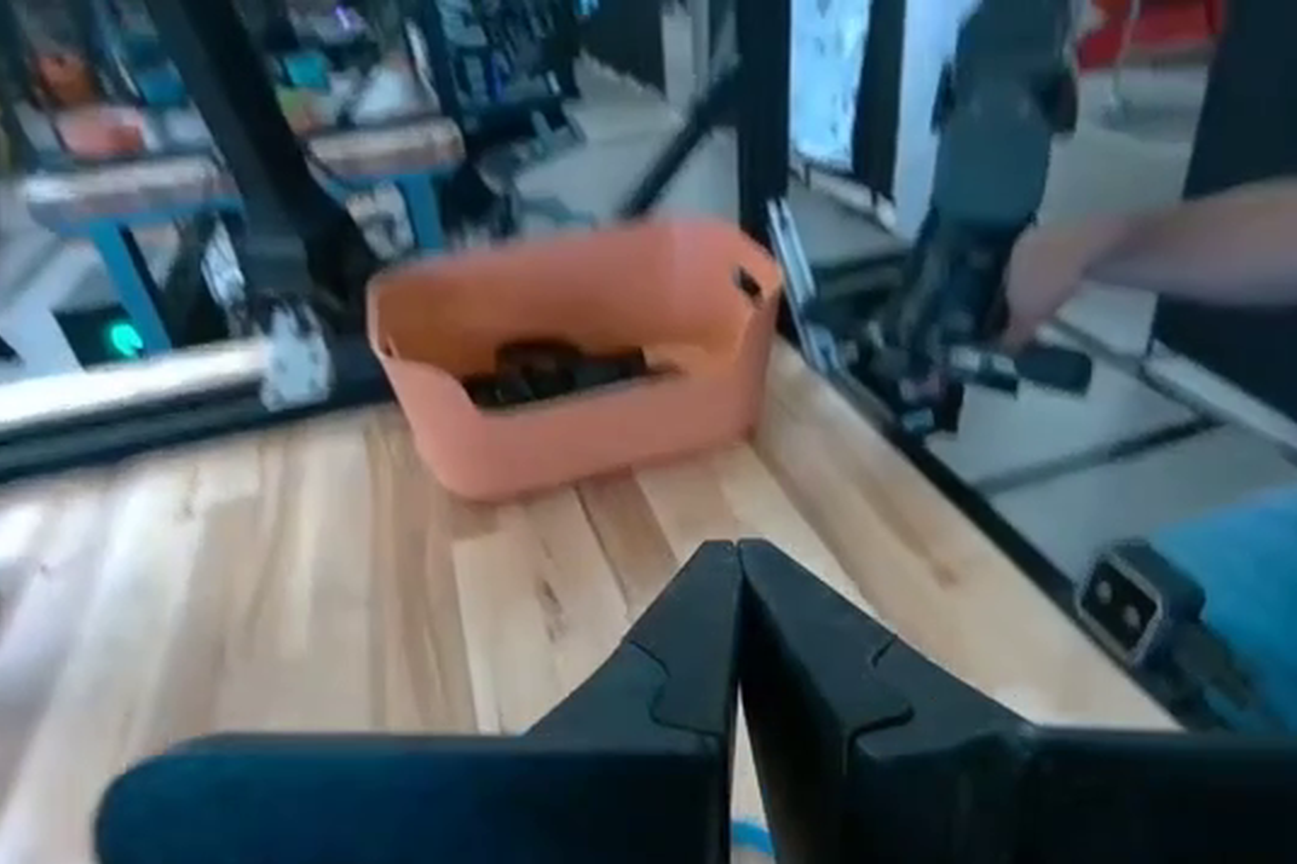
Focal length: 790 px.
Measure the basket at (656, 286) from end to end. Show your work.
Physical size ≈ 25.2 cm
Endpoints: (395, 392), (776, 321)
Apparent size = √((776 − 395)² + (392 − 321)²) = 388 px
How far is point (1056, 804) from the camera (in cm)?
3.6
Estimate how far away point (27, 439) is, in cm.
62.9
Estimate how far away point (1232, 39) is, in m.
1.76
